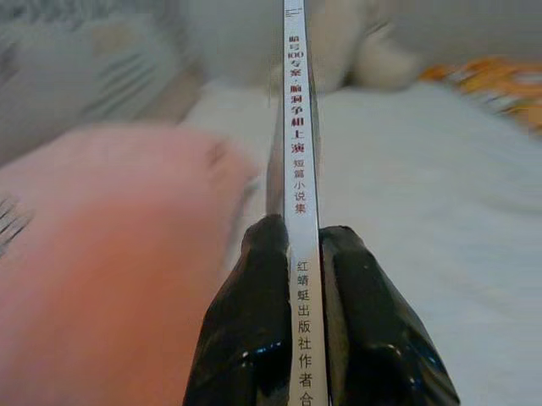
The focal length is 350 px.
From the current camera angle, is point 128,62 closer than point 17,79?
No

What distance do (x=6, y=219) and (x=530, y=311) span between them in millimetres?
461

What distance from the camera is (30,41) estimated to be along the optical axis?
0.439 m

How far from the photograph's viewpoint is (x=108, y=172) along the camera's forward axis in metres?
0.313

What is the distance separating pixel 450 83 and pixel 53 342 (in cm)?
121.5

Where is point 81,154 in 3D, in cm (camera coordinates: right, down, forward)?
(-19.7, -5.2, 34.8)

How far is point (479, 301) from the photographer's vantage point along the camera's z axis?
1.140 feet

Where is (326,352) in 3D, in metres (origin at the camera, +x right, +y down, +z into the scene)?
(0.011, 0.033, 0.077)

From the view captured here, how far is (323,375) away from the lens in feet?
0.246

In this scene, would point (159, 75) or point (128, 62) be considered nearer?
point (128, 62)

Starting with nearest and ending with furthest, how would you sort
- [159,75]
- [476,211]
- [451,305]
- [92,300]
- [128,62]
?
[92,300], [451,305], [476,211], [128,62], [159,75]

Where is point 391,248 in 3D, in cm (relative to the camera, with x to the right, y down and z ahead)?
(14.1, 5.2, 41.8)

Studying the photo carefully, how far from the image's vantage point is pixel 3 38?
0.399 metres

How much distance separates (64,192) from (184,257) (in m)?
0.114

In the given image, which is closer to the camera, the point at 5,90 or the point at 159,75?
the point at 5,90

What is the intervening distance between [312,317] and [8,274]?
0.691ft

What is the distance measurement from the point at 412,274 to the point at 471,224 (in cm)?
14.6

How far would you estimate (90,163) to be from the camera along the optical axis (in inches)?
12.88

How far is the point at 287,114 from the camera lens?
111 millimetres

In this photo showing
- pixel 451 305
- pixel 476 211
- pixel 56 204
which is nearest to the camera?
pixel 56 204

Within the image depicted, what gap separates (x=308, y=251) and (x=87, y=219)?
0.717 feet

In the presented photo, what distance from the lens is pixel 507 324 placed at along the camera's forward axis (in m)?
0.325

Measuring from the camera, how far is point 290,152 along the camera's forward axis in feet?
0.346
